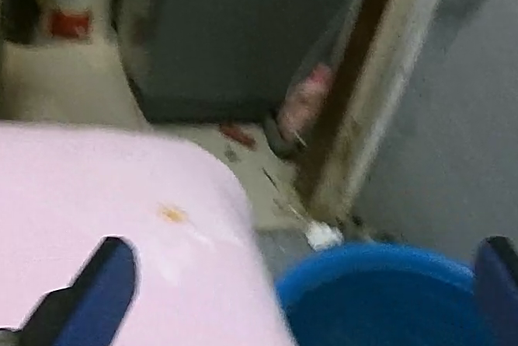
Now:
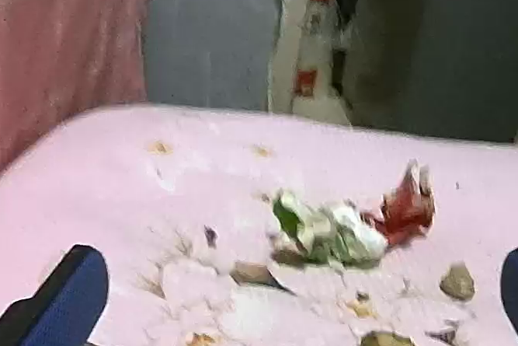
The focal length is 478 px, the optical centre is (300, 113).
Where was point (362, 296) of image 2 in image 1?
out of view
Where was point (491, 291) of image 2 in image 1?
out of view
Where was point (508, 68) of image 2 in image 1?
[283, 9]
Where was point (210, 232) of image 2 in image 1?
out of view
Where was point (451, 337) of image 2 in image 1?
out of view
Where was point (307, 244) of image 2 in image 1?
out of view
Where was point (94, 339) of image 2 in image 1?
out of view
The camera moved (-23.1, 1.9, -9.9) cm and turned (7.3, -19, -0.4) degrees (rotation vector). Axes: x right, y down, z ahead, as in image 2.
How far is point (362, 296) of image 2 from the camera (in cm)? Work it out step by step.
Same point in image 1: out of view, so can't triangulate
Depth by eye ≈ 20.8 cm
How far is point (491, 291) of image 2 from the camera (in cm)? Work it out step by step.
Same point in image 1: out of view, so can't triangulate
Depth by eye ≈ 22.4 cm
